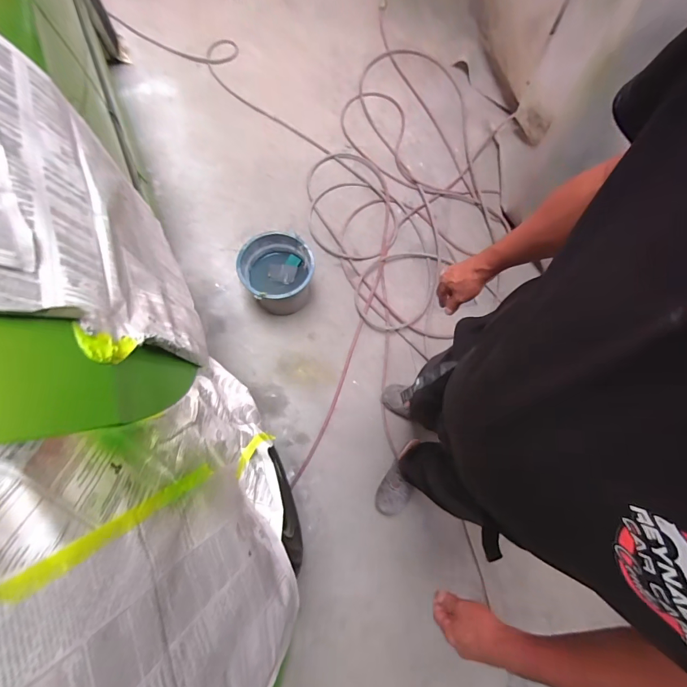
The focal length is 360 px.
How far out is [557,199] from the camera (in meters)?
0.421

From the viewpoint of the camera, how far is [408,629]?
3.688 ft

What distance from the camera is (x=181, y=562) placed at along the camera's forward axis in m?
0.412

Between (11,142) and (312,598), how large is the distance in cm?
122.8

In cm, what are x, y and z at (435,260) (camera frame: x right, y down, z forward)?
(37.6, -34.1, 146.1)

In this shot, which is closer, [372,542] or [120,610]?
[120,610]

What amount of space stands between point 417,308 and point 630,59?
2.902 feet

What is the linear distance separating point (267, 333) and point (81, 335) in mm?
1037

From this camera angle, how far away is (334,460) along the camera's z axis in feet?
4.208

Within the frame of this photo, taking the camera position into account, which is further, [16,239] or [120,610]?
[16,239]

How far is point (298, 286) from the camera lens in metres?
1.199

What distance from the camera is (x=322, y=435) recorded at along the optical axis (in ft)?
4.256

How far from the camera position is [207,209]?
5.218ft

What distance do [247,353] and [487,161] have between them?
4.396 feet

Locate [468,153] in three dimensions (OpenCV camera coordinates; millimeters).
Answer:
(578, -878, 1648)

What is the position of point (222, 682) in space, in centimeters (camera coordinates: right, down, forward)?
(-13.4, 37.5, 39.6)

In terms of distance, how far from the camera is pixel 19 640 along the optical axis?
0.819 feet

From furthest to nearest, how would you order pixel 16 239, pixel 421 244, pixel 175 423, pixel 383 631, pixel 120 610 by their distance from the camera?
1. pixel 421 244
2. pixel 383 631
3. pixel 175 423
4. pixel 16 239
5. pixel 120 610

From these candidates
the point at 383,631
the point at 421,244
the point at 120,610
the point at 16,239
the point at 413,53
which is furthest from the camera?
the point at 413,53

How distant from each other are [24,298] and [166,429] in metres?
0.222

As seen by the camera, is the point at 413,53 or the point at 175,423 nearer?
the point at 175,423

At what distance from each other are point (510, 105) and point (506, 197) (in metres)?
0.694

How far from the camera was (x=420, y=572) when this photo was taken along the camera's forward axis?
3.863ft
